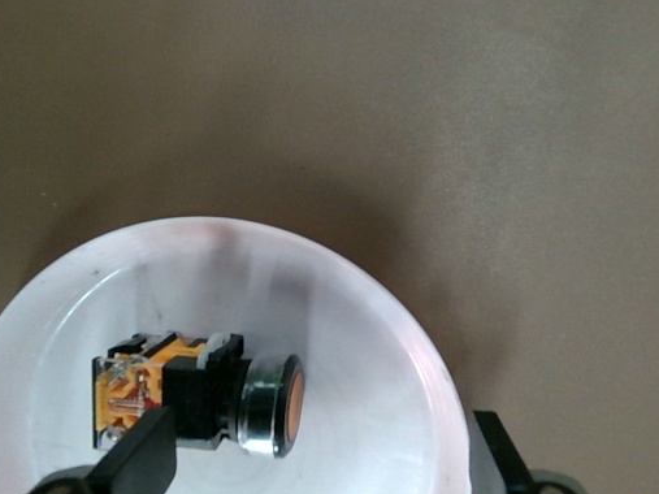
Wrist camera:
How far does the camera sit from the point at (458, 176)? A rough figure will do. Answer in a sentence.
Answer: I'd say 179 mm.
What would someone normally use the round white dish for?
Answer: It's normally used for holding or serving food.
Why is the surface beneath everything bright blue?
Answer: It isn't blue; it's brownish.
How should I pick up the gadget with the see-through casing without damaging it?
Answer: Hold it gently by its sturdy body and avoid squeezing the clear plastic end.
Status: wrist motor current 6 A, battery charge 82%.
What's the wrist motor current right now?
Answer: The wrist motor current is 6 A.
